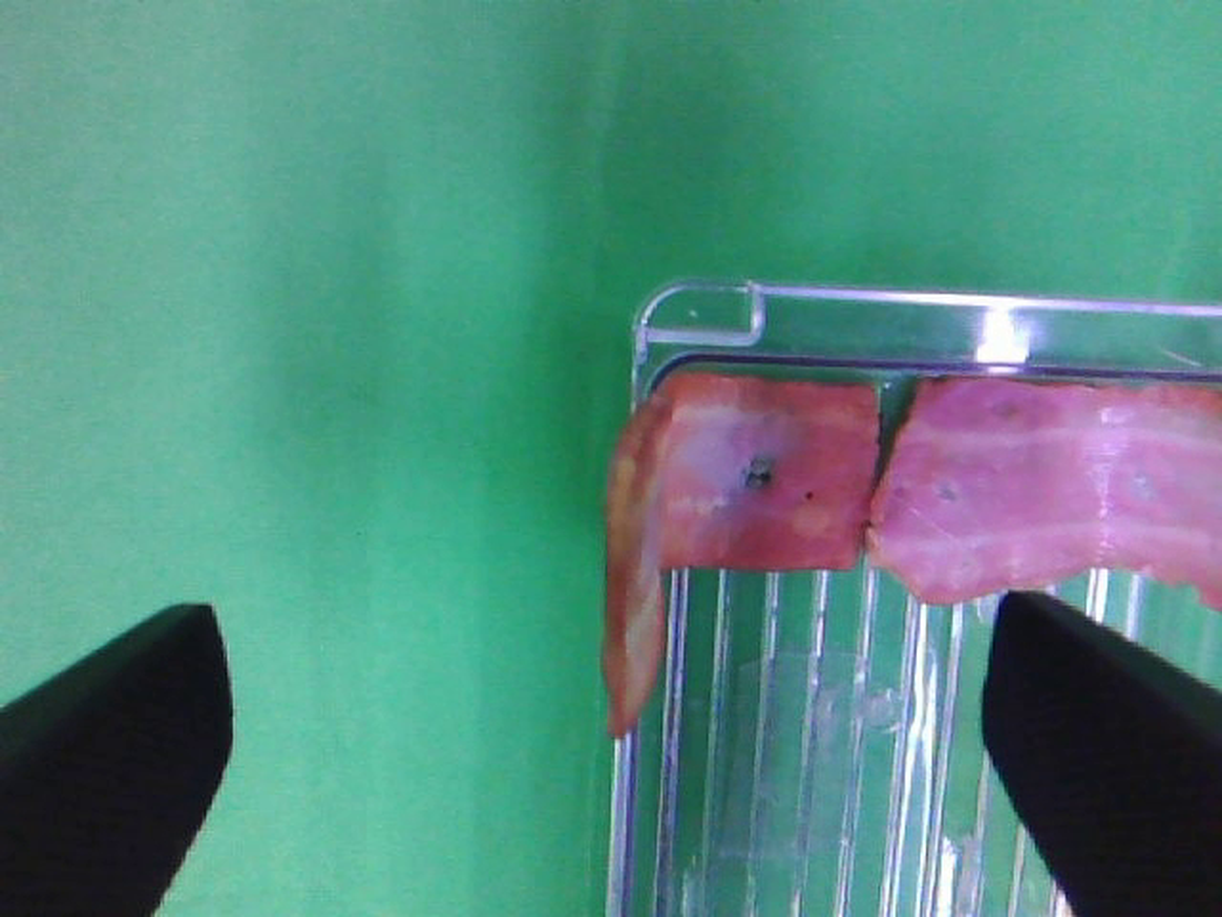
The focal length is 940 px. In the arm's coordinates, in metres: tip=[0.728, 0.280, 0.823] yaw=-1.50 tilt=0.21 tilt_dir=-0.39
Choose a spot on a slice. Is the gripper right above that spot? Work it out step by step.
Slice: at (739, 472)
Going straight down, the gripper lands at: (601, 643)
Offset right in the picture: about 0.038 m
Offset up in the picture: about 0.003 m
Picture right, in the arm's axes = (cos(yaw), sin(yaw)) = (cos(-1.50), sin(-1.50)) = (0.071, -0.997)
Picture up, in the arm's axes = (-sin(yaw), cos(yaw)) = (0.997, 0.071)
Move = offset right * picture right + offset up * picture up = 0.038 * (0.071, -0.997) + 0.003 * (0.997, 0.071) = (0.006, -0.038) m
New position = tip + move = (0.728, 0.280) + (0.006, -0.038) = (0.734, 0.242) m
Distance to move = sqrt(0.006^2 + (-0.038)^2) = 0.038 m
Lined up (within 0.02 m)? 0.038 >= 0.02, so no
